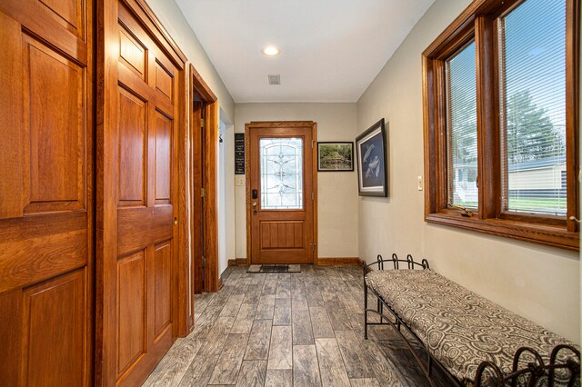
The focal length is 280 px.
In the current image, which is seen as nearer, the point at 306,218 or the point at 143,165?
the point at 143,165

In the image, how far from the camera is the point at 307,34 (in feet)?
8.04

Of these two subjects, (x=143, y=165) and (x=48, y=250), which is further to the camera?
(x=143, y=165)

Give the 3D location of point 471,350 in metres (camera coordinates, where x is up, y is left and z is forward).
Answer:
(-0.56, -0.65, 1.00)

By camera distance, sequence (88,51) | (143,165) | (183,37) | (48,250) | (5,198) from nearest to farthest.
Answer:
(5,198), (48,250), (88,51), (143,165), (183,37)

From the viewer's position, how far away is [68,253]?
1.06 meters

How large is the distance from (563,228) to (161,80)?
90.0 inches

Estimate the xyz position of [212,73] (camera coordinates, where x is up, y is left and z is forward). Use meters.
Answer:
(1.29, 0.84, 2.99)

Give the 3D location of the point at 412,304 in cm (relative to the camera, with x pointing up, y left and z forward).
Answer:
(-56, -61, 142)

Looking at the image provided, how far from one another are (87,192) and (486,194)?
201 cm

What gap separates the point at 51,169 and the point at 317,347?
1838 mm

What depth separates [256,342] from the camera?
2.05 meters

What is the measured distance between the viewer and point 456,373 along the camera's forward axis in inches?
38.8

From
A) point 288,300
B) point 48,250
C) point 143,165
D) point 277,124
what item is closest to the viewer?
point 48,250

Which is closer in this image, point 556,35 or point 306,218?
point 556,35

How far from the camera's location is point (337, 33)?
2430 mm

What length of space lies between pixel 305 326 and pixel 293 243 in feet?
6.62

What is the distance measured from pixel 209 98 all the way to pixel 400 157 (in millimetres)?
2029

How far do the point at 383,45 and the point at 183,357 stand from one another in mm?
3072

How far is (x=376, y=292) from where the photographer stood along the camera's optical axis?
1.90 m

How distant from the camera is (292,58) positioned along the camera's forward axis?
114 inches

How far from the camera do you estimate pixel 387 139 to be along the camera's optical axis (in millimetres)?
2986

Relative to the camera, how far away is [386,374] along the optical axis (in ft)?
5.42
